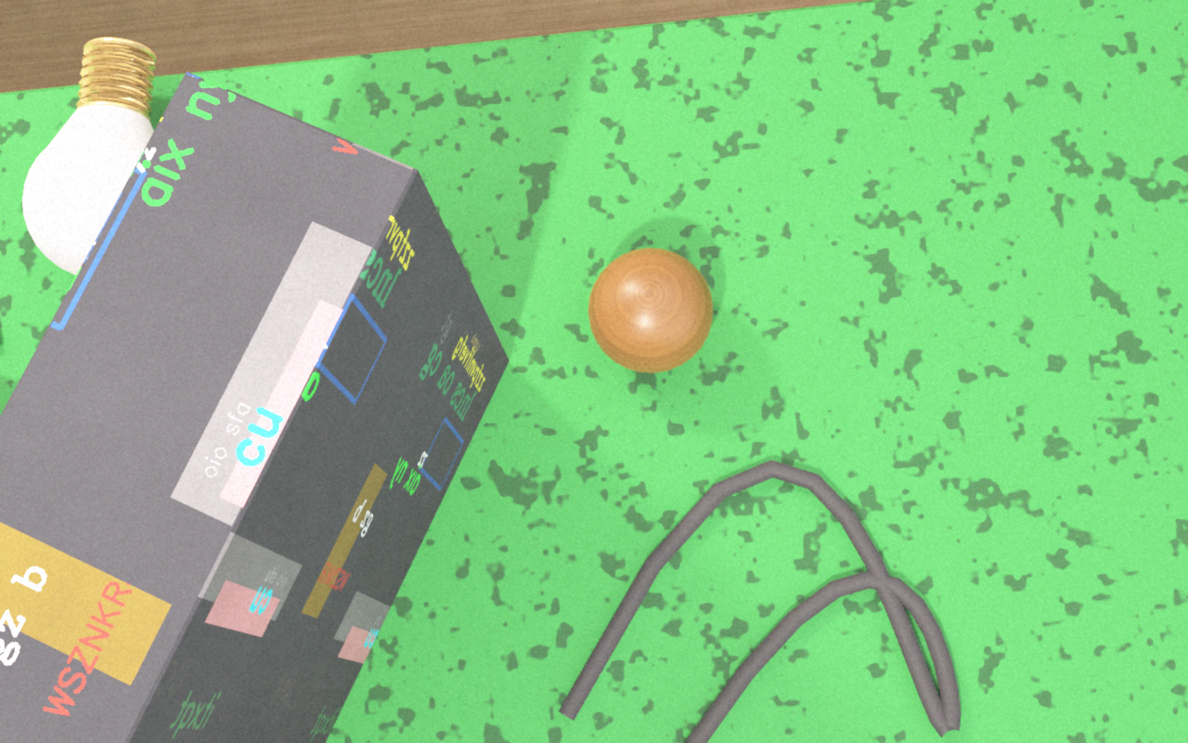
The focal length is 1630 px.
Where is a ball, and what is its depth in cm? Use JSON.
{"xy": [651, 310], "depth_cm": 53.9}
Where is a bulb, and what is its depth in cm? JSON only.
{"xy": [91, 151], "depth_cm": 55.4}
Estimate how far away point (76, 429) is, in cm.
37.9
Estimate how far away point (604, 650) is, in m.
0.550
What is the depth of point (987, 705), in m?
0.545
